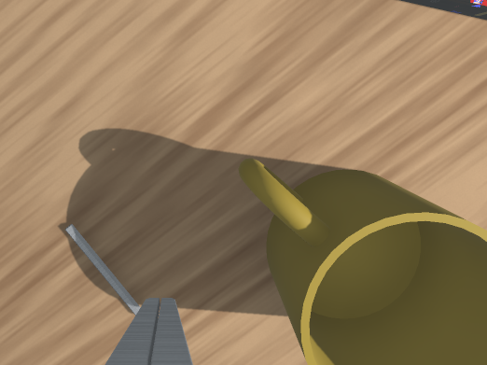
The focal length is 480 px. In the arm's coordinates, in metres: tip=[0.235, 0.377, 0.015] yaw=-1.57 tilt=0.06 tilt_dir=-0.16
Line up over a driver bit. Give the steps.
Driver bit: pixel (103, 269)
Spot straight below the gripper: (172, 224)
Gap right in the picture: about -0.036 m
Gap up in the picture: about -0.022 m
Picture right, in the arm's axes = (cos(yaw), sin(yaw)) = (cos(-1.57), sin(-1.57)) = (0.001, -1.000)
Picture up, in the arm's axes = (-sin(yaw), cos(yaw)) = (1.000, 0.001)
Move = gap right * picture right + gap up * picture up = -0.036 * (0.001, -1.000) + (-0.022) * (1.000, 0.001) = (-0.022, 0.036) m
Goal = tip + move = (0.235, 0.377) + (-0.022, 0.036) = (0.213, 0.413) m
Length of the move = sqrt((-0.022)^2 + 0.036^2) = 0.042 m
Lined up already (within 0.02 m)? 0.042 >= 0.02, so no
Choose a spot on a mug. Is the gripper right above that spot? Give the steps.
Mug: pixel (381, 277)
Spot straight below the gripper: (172, 224)
Gap right in the picture: about 0.106 m
Gap up in the picture: about -0.028 m
Picture right, in the arm's axes = (cos(yaw), sin(yaw)) = (cos(-1.57), sin(-1.57)) = (0.001, -1.000)
Picture up, in the arm's axes = (-sin(yaw), cos(yaw)) = (1.000, 0.001)
Move = gap right * picture right + gap up * picture up = 0.106 * (0.001, -1.000) + (-0.028) * (1.000, 0.001) = (-0.028, -0.106) m
Goal = tip + move = (0.235, 0.377) + (-0.028, -0.106) = (0.207, 0.271) m
Length of the move = sqrt((-0.028)^2 + (-0.106)^2) = 0.110 m
Lined up (within 0.02 m)? 0.110 >= 0.02, so no
